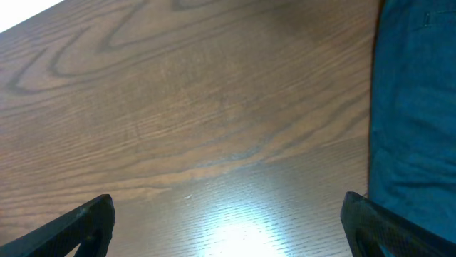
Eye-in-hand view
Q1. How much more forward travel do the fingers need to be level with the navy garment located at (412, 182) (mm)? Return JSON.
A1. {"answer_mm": 142}

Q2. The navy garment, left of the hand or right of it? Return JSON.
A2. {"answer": "right"}

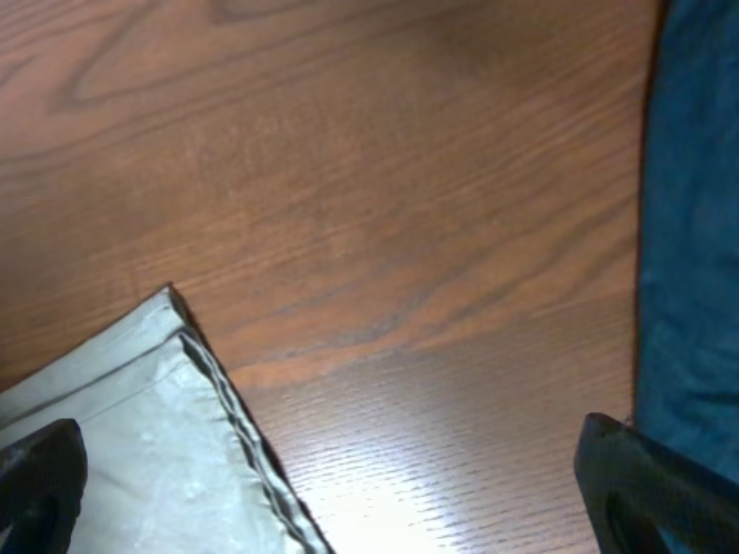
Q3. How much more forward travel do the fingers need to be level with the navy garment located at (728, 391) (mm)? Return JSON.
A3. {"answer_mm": 142}

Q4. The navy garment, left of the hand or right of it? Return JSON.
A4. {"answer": "right"}

